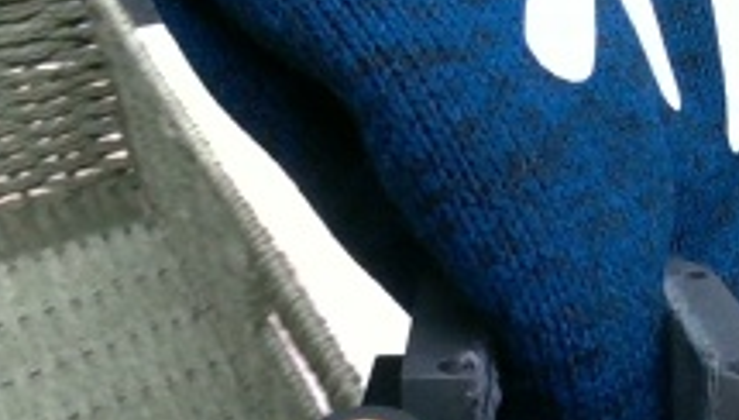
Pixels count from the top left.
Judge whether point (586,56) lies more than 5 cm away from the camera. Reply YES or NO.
YES
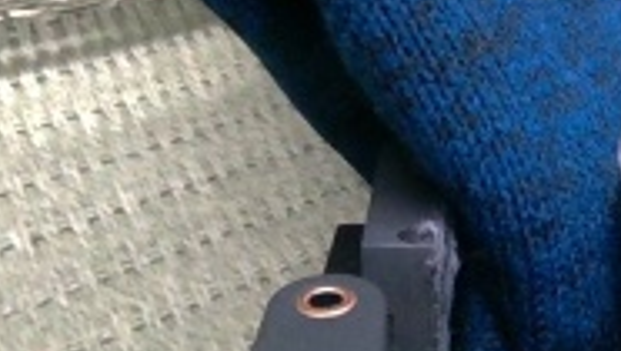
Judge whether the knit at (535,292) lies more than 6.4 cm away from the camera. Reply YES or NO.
YES
